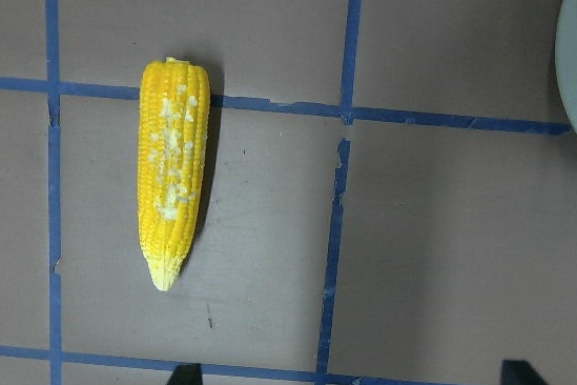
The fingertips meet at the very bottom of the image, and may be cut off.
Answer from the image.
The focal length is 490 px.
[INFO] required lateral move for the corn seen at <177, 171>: Left.
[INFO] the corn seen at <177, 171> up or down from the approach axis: Up.
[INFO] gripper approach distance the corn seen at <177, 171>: 206 millimeters.
